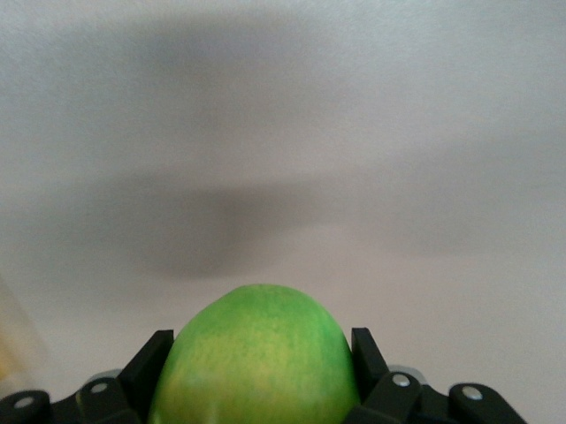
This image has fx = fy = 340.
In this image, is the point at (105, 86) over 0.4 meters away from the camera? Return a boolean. false
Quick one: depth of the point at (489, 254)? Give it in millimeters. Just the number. 292
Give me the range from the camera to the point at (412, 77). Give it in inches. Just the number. 8.7
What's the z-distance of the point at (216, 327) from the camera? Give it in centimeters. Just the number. 11.2
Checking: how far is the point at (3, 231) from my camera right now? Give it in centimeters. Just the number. 28.0
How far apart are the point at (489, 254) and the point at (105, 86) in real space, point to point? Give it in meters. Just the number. 0.324
